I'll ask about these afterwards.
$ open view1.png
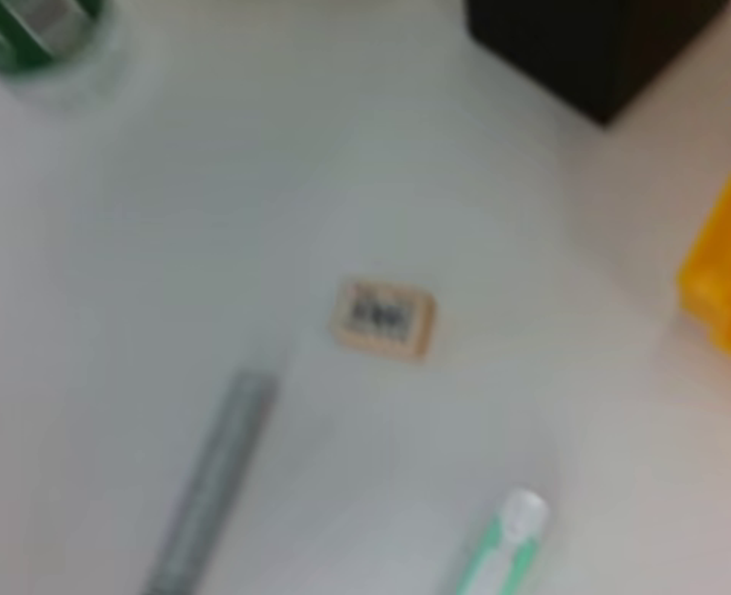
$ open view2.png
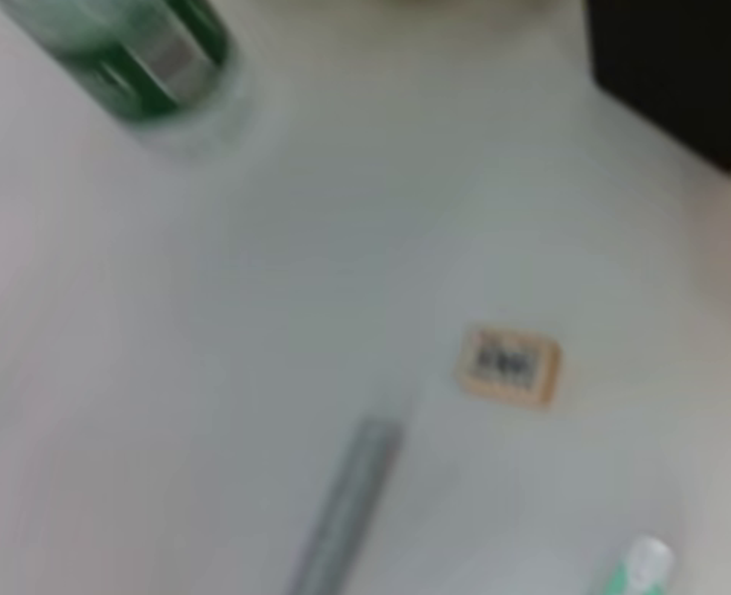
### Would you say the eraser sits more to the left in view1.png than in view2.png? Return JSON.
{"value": "yes"}

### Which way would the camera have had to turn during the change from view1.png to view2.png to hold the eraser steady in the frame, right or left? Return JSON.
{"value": "right"}

